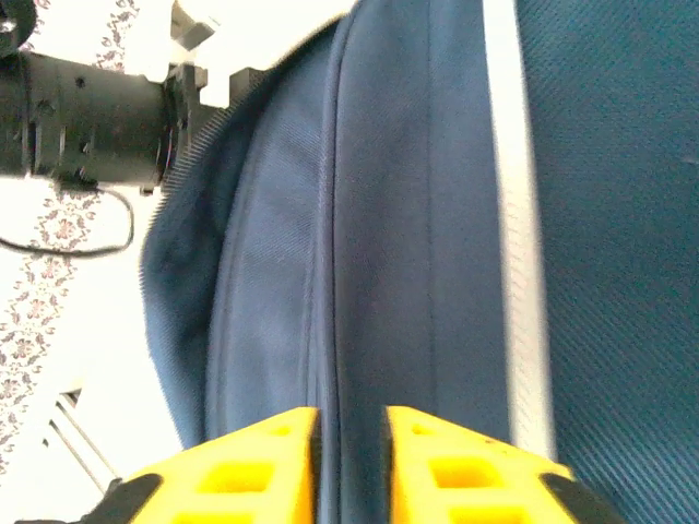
Q: How far does pixel [115, 126] lie from the point of view of this shot?
A: 19.5 cm
Q: How far back is pixel [57, 64] relative to pixel [344, 149], as seen by the camera?
A: 4.2 cm
Q: Check which of pixel [431, 483] and pixel [45, 28] is farther from the camera.
A: pixel [45, 28]
